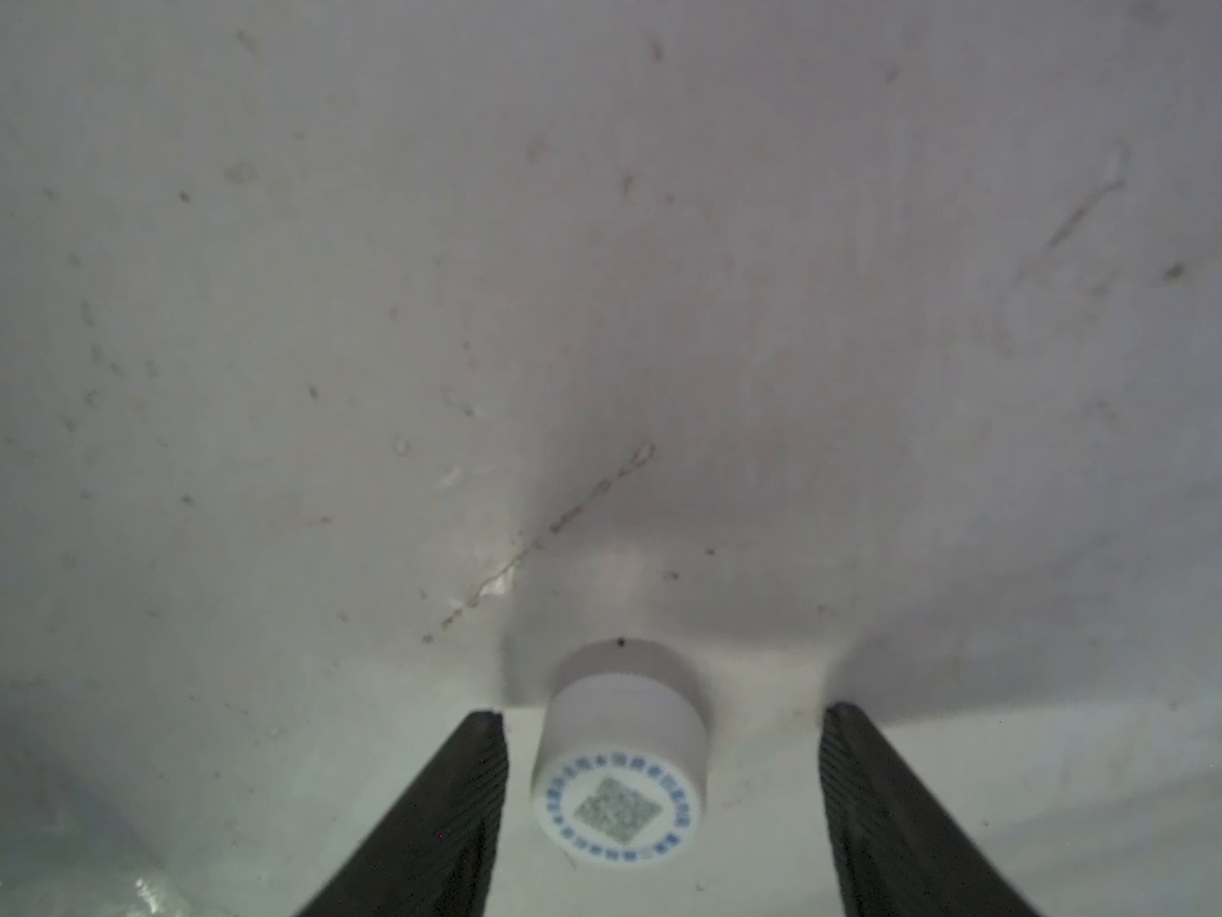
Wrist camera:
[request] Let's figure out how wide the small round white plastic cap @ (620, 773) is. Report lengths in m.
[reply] 0.028 m
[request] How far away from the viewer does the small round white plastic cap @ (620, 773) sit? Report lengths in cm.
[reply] 9.1 cm
